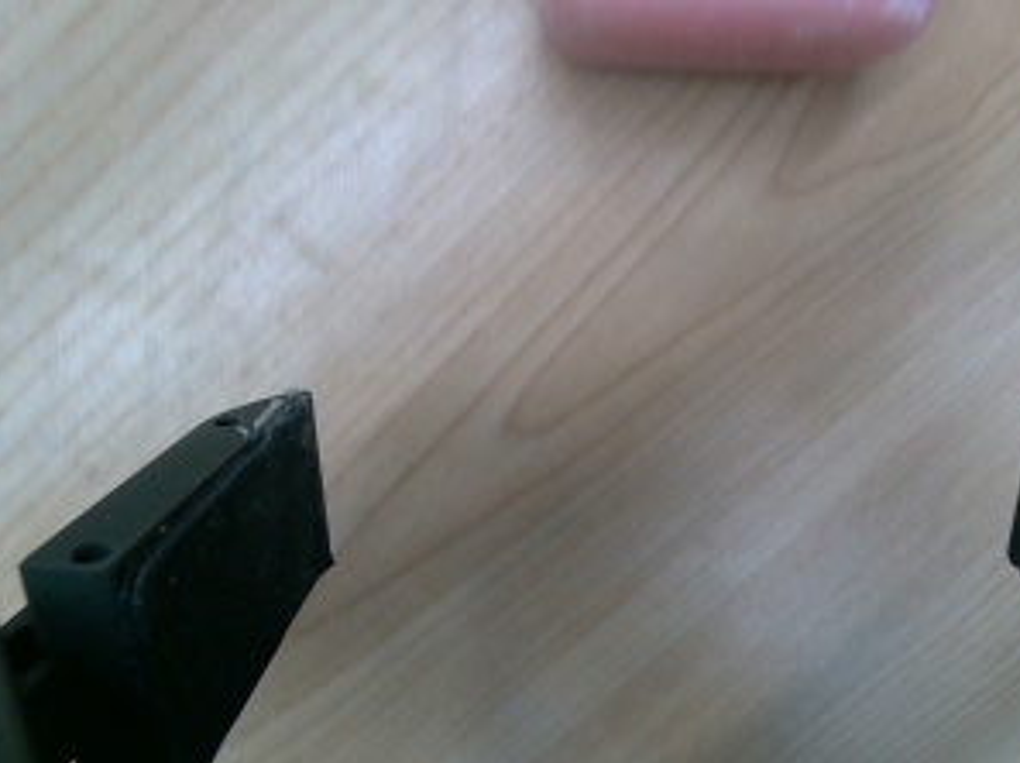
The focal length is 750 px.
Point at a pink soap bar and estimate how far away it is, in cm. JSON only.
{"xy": [726, 36], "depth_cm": 10.1}
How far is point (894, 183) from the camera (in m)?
0.123
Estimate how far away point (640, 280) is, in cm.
12.3
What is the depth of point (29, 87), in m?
0.112
